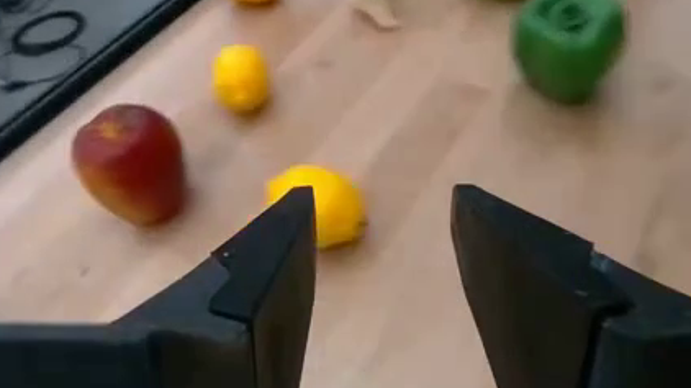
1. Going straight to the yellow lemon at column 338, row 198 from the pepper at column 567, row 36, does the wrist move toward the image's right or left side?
left
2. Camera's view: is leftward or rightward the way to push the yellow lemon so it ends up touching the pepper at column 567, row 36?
rightward
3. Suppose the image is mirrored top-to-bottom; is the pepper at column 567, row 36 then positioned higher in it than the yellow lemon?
no
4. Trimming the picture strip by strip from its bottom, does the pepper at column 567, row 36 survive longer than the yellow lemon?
yes
